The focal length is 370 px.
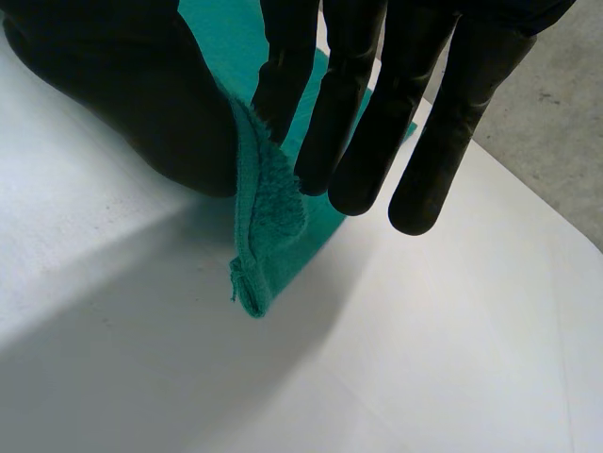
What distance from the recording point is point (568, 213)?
574mm

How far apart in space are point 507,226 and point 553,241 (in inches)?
3.99

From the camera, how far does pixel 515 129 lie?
0.564 meters

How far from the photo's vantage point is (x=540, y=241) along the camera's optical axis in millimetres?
487

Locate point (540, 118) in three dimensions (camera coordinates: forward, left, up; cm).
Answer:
(54.3, -35.8, 15.5)

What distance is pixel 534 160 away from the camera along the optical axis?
1.861ft

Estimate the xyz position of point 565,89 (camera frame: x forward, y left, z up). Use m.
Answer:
(0.515, -0.375, 0.188)

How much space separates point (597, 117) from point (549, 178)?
101mm

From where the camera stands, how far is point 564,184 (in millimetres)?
561

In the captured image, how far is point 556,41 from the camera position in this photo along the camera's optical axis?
19.68 inches

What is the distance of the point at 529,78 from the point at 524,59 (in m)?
0.027

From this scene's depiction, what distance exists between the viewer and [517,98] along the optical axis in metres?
0.547

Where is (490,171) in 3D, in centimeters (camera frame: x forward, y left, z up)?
(53.9, -28.0, 7.6)

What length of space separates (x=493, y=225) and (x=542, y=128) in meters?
0.215

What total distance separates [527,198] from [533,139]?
9.4cm

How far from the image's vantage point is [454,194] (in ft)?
1.453

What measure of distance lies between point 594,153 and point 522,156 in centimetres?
9.0

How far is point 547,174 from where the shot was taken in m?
0.566
